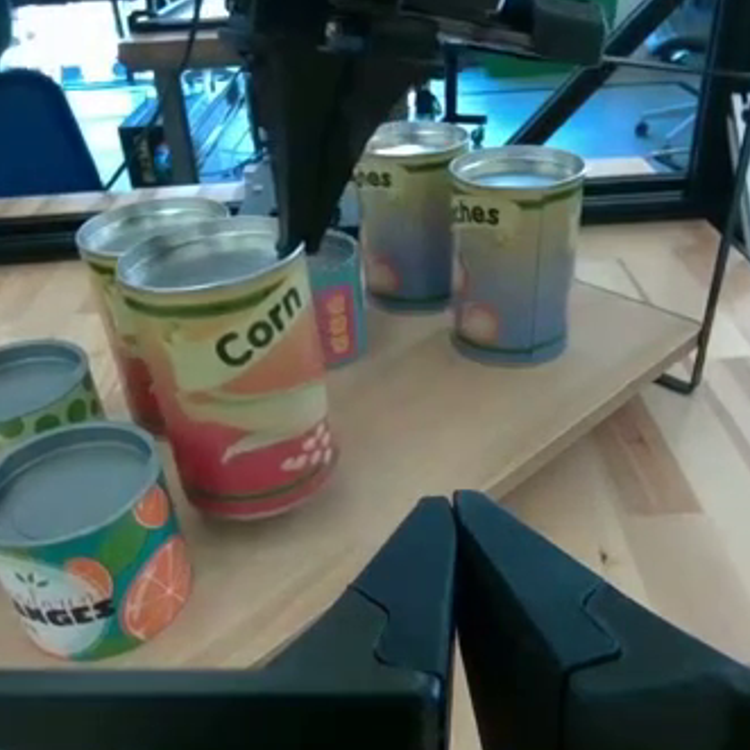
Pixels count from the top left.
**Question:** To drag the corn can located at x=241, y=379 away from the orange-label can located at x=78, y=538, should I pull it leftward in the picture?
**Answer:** No

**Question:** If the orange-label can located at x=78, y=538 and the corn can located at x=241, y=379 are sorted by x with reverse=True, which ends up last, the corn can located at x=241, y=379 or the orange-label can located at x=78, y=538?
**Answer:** The orange-label can

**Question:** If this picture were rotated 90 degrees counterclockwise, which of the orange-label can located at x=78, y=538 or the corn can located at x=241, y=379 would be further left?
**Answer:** The corn can

